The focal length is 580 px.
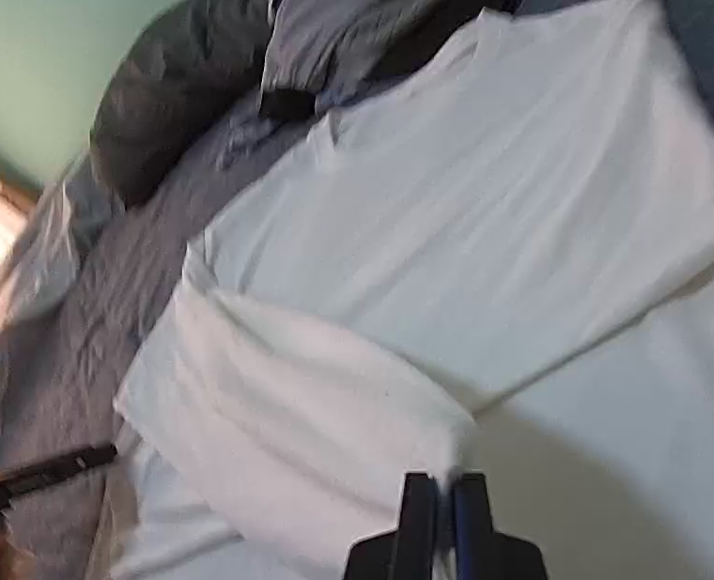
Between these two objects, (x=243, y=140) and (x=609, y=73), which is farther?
(x=243, y=140)

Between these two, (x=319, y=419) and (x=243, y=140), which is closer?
(x=319, y=419)

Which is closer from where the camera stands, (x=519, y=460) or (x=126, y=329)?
(x=519, y=460)

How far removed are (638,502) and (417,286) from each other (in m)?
0.158

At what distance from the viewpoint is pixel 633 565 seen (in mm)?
132

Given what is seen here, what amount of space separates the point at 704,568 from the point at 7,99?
78.01 inches

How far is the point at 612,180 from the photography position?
0.218 metres

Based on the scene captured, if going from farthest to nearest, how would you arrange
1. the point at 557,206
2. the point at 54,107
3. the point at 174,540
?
the point at 54,107 > the point at 174,540 > the point at 557,206

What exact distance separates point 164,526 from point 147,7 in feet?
4.195

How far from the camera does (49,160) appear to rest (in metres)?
1.700

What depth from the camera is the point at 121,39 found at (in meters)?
1.296

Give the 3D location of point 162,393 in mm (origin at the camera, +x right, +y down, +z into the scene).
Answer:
(-153, 77, 426)

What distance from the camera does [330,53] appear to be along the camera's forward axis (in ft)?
1.861

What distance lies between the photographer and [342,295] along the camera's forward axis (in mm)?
324

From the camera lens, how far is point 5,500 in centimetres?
33.0

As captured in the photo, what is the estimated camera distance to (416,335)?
0.845ft

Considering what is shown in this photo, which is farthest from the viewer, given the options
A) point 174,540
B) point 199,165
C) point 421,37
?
point 199,165

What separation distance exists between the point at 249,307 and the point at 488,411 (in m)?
0.229

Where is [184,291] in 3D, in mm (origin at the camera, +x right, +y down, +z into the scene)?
(-155, 0, 502)

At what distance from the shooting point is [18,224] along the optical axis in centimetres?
173.2

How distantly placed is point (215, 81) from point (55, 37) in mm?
814

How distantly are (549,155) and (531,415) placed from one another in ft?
0.447

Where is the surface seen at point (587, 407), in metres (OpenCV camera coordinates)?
(0.075, 0.038, 0.174)
